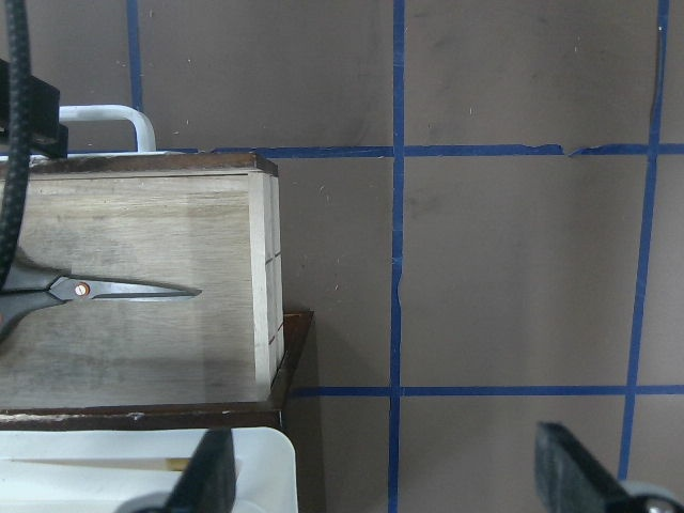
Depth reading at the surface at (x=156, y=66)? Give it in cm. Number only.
45.8
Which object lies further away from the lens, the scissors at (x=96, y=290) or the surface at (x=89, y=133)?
surface at (x=89, y=133)
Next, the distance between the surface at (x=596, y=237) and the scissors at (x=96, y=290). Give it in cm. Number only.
43.2
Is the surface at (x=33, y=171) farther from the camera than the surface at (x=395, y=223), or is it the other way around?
surface at (x=395, y=223)
